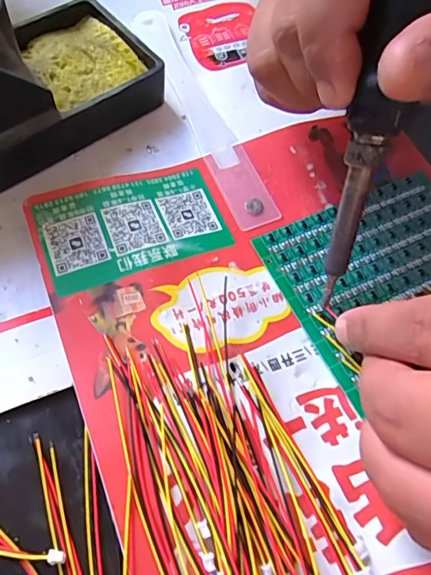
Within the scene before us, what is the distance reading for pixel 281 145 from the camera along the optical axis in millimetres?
226

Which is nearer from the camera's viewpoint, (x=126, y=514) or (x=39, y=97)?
(x=126, y=514)

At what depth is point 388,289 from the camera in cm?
20.6

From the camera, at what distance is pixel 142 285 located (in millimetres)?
185

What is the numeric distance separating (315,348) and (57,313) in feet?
0.338

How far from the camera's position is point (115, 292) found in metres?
0.183

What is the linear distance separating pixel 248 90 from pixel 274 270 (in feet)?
0.364

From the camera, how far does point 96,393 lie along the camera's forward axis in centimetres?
16.5

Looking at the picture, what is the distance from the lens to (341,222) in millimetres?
178

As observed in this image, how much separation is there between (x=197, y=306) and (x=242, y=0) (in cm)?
20.8

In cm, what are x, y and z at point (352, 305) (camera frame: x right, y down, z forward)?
(5.4, 0.6, 20.1)

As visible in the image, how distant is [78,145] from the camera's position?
0.689 ft

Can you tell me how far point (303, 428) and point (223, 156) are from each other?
12.5 cm

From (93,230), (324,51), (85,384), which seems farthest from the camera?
(93,230)

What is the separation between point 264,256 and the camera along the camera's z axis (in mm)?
203

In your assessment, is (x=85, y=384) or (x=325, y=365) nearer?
(x=85, y=384)

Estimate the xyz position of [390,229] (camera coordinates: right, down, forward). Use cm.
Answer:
(7.6, -2.7, 21.8)

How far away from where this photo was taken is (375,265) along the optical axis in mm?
210

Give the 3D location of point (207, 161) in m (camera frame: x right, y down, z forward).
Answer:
(-0.006, -0.062, 0.220)

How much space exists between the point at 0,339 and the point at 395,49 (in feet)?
0.534

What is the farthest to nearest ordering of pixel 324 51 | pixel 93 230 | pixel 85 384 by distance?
pixel 93 230, pixel 85 384, pixel 324 51

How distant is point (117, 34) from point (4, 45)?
7.6 cm

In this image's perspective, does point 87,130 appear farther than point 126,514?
Yes
